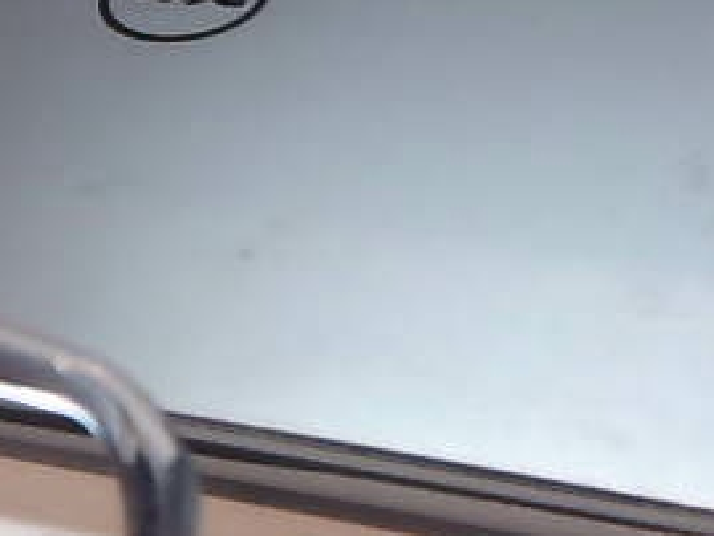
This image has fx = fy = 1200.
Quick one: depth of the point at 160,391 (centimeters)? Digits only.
18.8
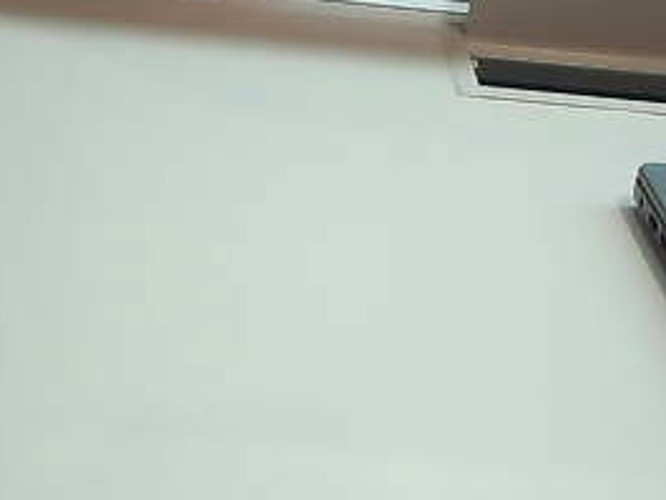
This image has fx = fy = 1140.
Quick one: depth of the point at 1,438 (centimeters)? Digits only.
36.0
